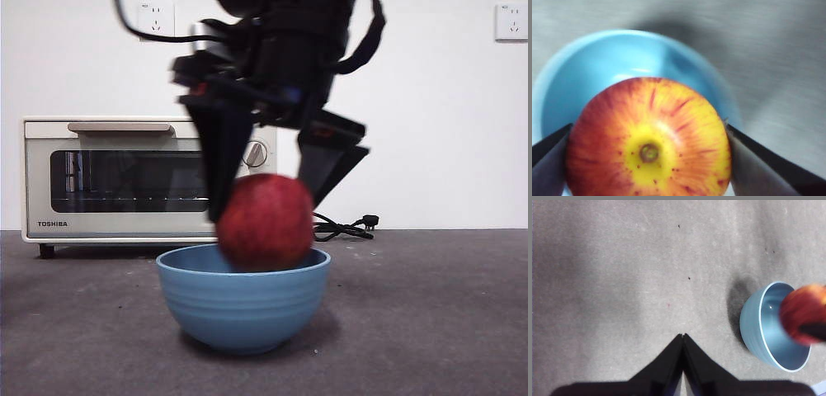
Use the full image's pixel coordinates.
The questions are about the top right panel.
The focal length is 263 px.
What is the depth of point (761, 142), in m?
0.203
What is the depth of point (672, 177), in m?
0.096
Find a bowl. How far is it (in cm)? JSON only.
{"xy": [598, 71], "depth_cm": 20.1}
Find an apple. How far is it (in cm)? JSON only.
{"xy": [649, 150], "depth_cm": 9.8}
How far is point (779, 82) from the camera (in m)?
0.195
